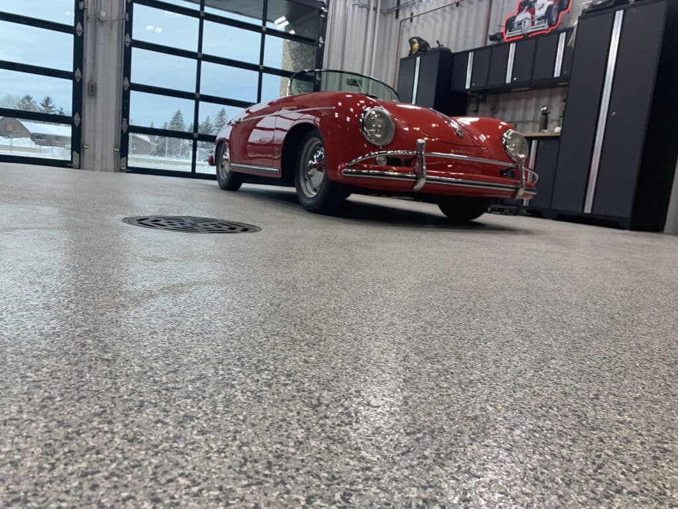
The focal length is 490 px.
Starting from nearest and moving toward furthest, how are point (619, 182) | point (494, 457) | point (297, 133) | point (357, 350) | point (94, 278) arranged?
point (494, 457) → point (357, 350) → point (94, 278) → point (297, 133) → point (619, 182)

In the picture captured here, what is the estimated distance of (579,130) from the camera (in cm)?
584

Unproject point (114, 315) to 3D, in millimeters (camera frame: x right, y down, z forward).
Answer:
(-421, 114, 928)

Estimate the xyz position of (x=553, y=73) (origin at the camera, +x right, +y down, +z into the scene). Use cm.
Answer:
(286, -241, 659)

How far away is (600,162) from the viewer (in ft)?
18.2

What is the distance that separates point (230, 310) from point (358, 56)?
10.5 meters

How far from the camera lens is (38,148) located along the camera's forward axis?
8.59 m

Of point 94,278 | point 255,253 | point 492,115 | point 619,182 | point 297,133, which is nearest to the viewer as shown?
point 94,278

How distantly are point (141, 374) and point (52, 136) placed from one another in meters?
9.65

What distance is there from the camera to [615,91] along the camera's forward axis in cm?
546

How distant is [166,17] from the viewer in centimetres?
912

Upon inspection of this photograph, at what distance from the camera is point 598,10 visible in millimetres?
5734

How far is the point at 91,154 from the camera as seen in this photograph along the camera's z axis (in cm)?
893

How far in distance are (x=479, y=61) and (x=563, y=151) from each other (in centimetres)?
255

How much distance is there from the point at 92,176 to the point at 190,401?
6.46m

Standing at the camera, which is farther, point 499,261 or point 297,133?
point 297,133

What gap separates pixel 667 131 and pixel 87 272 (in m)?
5.91

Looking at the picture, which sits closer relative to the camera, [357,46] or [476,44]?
[476,44]

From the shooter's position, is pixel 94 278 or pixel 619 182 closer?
pixel 94 278

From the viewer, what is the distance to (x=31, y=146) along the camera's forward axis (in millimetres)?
8531

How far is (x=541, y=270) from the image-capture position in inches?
74.5

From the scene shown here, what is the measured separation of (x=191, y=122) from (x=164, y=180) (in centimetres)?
282

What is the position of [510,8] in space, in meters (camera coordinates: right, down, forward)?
(2.74, -3.92, 7.88)
